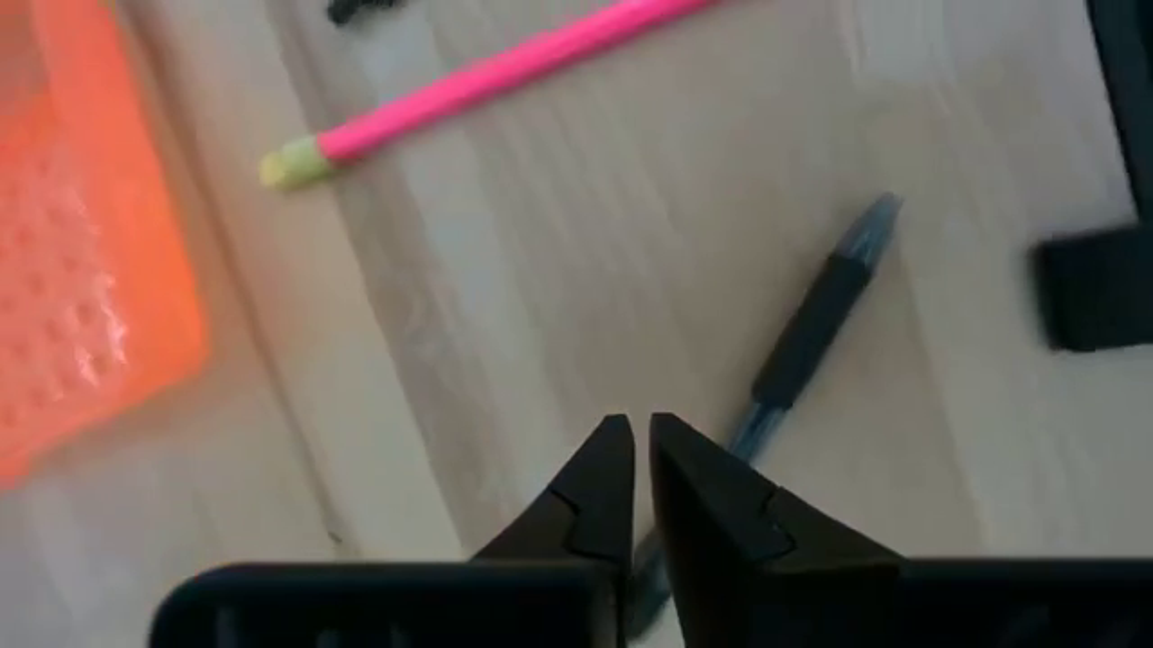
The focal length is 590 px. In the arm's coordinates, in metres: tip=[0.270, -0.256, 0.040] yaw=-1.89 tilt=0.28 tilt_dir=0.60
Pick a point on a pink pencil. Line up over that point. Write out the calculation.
Pink pencil: pixel (487, 81)
Where the gripper would land: (660, 369)
Gap right in the image ≈ -0.046 m
Gap up in the image ≈ 0.075 m
Image right, in the arm's axes = (cos(yaw), sin(yaw)) = (cos(-1.89), sin(-1.89)) = (-0.314, -0.949)
Image up, in the arm's axes = (-sin(yaw), cos(yaw)) = (0.949, -0.314)
Move = gap right · image right + gap up · image up = -0.046 · (-0.314, -0.949) + 0.075 · (0.949, -0.314) = (0.086, 0.020) m
Goal = tip + move = (0.270, -0.256) + (0.086, 0.020) = (0.356, -0.236) m
Distance to move = √(0.086² + 0.020²) = 0.088 m
Lined up already (within 0.02 m)? 0.088 ≥ 0.02, so no
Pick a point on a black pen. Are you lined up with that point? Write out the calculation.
Black pen: pixel (815, 328)
Where the gripper would land: (660, 369)
Gap right in the image ≈ 0.038 m
Gap up in the image ≈ 0.014 m
Image right, in the arm's axes = (cos(yaw), sin(yaw)) = (cos(-1.89), sin(-1.89)) = (-0.314, -0.949)
Image up, in the arm's axes = (-sin(yaw), cos(yaw)) = (0.949, -0.314)
Move = gap right · image right + gap up · image up = 0.038 · (-0.314, -0.949) + 0.014 · (0.949, -0.314) = (0.001, -0.040) m
Goal = tip + move = (0.270, -0.256) + (0.001, -0.040) = (0.271, -0.296) m
Distance to move = √(0.001² + (-0.040)²) = 0.040 m
Lined up (within 0.02 m)? 0.040 ≥ 0.02, so no
